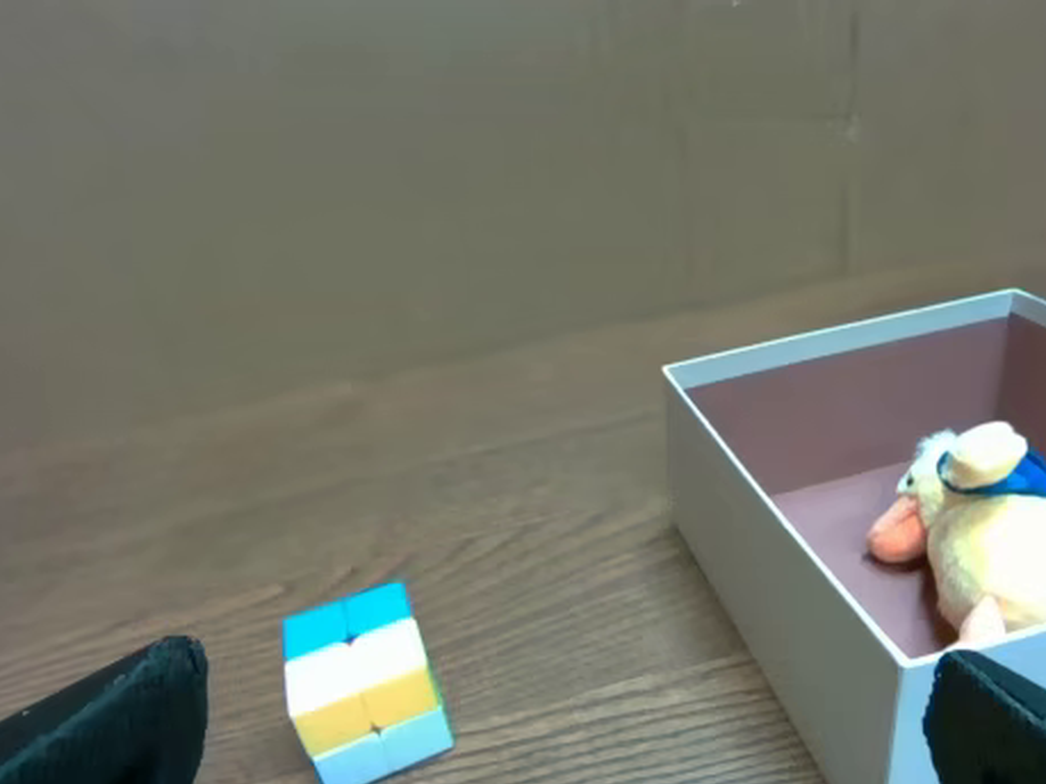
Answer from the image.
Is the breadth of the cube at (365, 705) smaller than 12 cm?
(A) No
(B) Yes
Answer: B
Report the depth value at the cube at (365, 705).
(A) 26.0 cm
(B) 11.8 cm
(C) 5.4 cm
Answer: A
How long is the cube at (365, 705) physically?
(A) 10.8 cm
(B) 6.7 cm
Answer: B
